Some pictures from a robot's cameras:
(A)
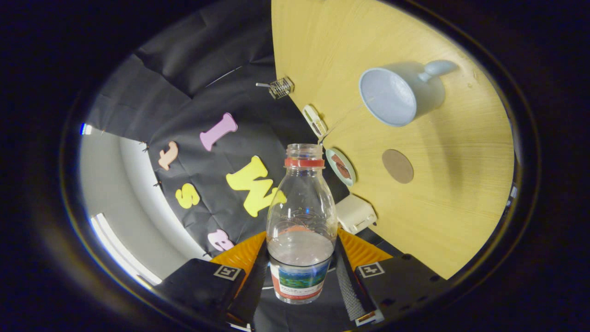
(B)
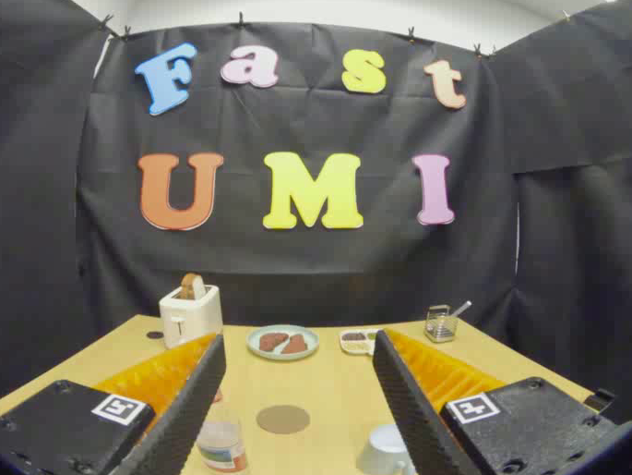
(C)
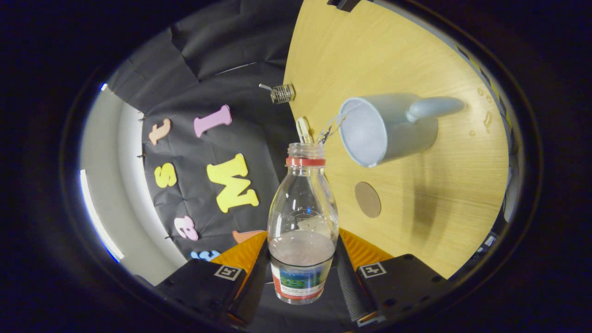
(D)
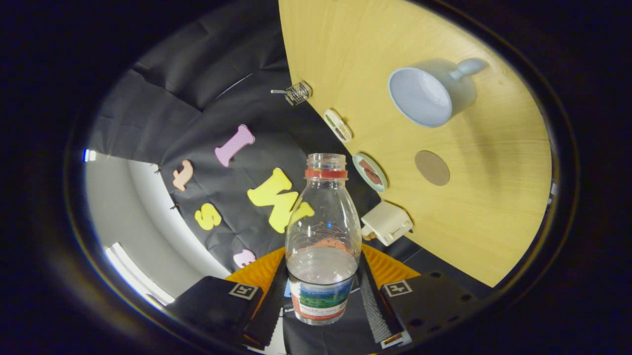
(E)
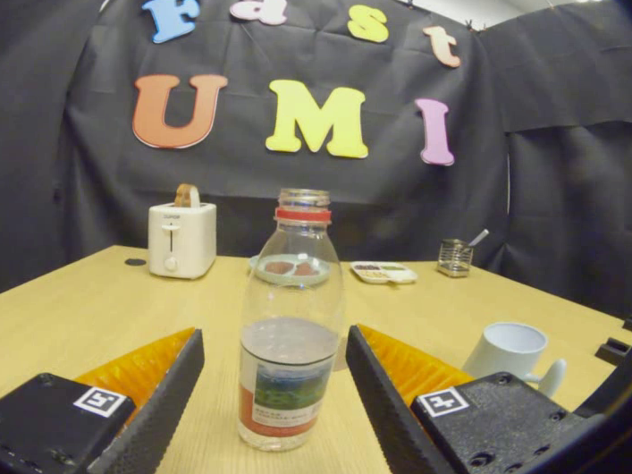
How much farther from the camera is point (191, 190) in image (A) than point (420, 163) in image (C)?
0.755 m.

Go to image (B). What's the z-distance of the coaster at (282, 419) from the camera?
0.453 m.

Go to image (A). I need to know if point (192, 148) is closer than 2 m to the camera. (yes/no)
Yes.

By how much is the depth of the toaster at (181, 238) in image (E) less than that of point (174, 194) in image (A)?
0.384 m.

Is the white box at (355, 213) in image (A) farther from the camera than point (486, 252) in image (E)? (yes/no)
No.

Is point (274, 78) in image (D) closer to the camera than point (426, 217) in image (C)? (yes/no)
No.

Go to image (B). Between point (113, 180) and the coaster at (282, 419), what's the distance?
1.056 m.

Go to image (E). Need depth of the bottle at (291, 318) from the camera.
0.144 m.

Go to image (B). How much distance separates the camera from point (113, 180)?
0.940 m.

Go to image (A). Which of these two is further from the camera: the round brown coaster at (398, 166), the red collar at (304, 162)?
The round brown coaster.

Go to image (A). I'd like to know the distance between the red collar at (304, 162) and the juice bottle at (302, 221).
0.049 m.

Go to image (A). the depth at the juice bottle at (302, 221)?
0.103 m.

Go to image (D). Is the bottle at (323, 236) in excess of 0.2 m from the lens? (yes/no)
No.

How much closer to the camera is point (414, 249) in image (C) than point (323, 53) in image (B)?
0.843 m.

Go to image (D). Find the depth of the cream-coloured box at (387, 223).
0.568 m.

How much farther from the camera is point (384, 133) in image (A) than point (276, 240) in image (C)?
0.203 m.

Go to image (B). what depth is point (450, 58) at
1.102 m.

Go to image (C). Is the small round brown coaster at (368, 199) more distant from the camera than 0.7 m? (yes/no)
No.

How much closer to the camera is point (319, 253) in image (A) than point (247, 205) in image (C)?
0.781 m.

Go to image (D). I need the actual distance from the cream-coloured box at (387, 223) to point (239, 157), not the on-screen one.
0.864 m.

